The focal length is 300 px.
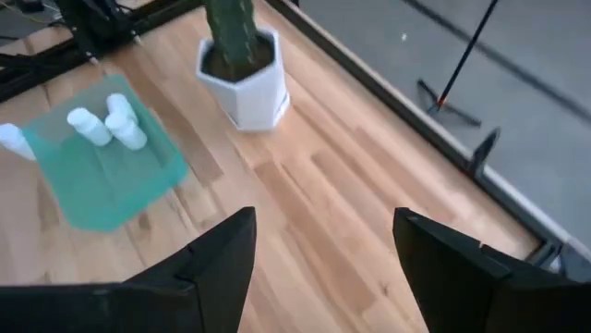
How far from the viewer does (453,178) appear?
19.67 inches

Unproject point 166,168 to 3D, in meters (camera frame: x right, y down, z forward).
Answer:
(-0.212, 0.002, 0.470)

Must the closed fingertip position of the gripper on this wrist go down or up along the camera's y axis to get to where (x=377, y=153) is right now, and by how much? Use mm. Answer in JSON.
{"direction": "up", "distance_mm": 44}

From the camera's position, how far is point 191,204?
1.660ft

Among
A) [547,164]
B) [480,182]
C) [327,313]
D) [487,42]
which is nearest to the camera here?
[327,313]

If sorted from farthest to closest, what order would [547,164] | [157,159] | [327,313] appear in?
[547,164]
[157,159]
[327,313]

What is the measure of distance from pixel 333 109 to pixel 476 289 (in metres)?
0.535

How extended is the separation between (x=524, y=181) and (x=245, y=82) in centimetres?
152.1

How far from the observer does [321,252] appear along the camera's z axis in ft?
1.518

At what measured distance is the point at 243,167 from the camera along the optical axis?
534 millimetres

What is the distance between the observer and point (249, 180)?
52.2 cm

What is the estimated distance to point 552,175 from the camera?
1.427m

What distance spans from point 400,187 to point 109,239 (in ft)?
1.592

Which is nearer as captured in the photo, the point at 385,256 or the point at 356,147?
the point at 385,256

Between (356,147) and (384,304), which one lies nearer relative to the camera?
(384,304)

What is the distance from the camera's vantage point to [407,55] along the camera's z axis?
179.4cm

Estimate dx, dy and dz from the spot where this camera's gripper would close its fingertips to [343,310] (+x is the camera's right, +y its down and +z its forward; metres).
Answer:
(0.050, 0.185, 0.316)

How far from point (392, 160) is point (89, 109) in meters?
0.585

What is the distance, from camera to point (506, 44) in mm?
1821

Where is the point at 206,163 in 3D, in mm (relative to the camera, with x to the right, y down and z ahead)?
(-172, -7, 541)

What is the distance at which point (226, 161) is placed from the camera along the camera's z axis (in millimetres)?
541

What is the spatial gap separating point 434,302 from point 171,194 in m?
0.508

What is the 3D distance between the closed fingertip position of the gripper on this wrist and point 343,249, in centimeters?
37.4

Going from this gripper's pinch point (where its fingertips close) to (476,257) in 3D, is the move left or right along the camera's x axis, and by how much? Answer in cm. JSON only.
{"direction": "right", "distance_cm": 2.9}

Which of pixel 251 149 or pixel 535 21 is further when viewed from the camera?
pixel 535 21

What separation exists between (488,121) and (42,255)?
5.977ft

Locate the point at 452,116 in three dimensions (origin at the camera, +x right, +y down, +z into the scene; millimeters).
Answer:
(804, -273, 1598)
